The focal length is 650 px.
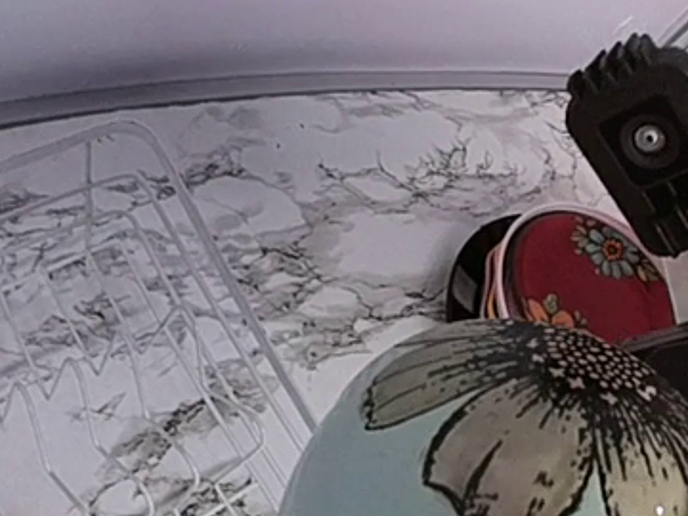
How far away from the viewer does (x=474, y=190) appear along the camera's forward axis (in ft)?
1.793

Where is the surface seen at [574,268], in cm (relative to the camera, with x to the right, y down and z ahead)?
(17.4, 0.7, 46.8)

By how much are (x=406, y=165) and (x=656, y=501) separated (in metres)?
0.449

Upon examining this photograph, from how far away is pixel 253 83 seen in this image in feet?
1.688

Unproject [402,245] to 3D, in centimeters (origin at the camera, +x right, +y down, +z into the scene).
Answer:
(4.4, -0.9, 49.0)

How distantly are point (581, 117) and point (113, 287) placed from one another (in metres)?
0.324

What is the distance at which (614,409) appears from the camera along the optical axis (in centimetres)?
10.8

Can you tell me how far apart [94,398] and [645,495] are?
1.085 feet

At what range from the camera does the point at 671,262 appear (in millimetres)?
160

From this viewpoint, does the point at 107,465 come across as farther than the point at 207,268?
No

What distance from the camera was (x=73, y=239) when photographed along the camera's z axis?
1.307ft

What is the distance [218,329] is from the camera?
406mm

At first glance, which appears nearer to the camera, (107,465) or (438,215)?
(107,465)

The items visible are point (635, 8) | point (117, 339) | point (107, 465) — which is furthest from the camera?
point (635, 8)

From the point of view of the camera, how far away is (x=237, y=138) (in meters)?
0.483

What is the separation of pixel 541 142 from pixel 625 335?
0.797ft

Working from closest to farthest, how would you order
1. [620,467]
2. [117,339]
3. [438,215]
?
[620,467] → [117,339] → [438,215]

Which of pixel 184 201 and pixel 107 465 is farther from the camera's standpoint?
pixel 184 201

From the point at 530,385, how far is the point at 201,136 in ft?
1.328

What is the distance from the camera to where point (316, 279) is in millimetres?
449

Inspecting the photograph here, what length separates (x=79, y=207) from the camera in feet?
1.345

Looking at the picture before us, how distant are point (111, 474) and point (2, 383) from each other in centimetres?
8.5

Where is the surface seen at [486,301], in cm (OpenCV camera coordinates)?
(9.9, 3.0, 44.1)
